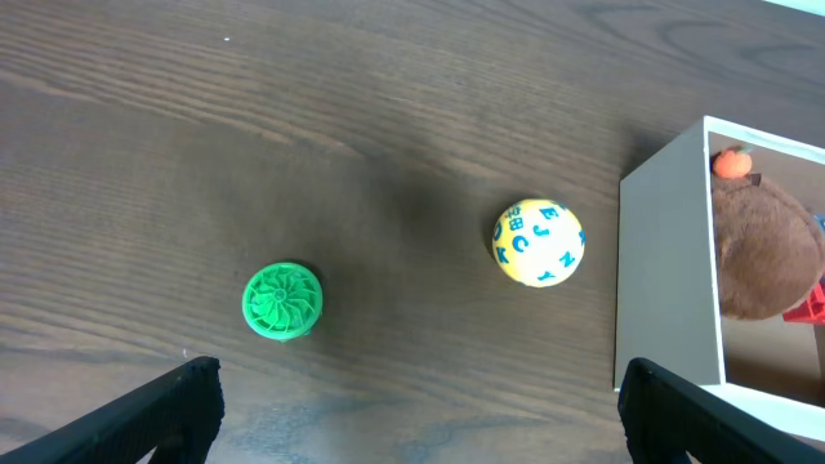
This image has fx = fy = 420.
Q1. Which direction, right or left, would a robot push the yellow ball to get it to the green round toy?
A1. left

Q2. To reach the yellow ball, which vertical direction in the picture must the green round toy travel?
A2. up

